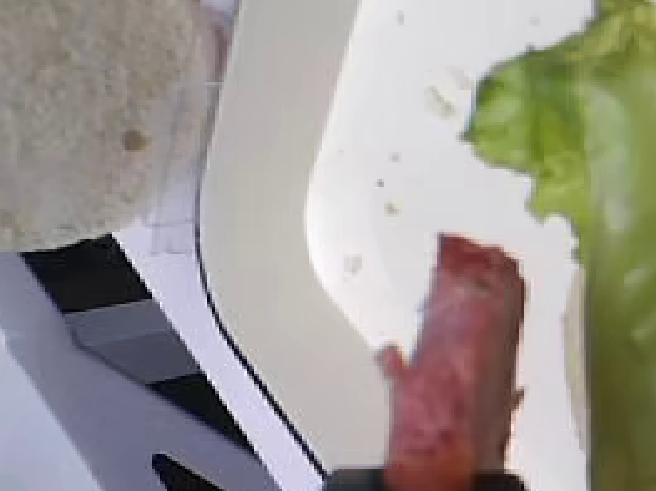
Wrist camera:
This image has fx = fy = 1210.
Camera distance of the patty at 455,370? (in centimetres)
=> 11.4
Which object has the greater depth, point 432,477 or point 140,180?
=> point 140,180
Find which of point 465,340 and point 6,462 lies farther from the camera.
=> point 6,462
Which is closer to where the photo was taken from, point 178,350 or point 450,482?
=> point 450,482
depth from camera for point 582,3
(in centimetres)
=> 20.5
how far is it point 450,482 to the patty at 455,370
(in centimetres)
=> 1.1
Let me check the distance from point 140,180 to point 6,462. (in centimetres)
=> 18.3
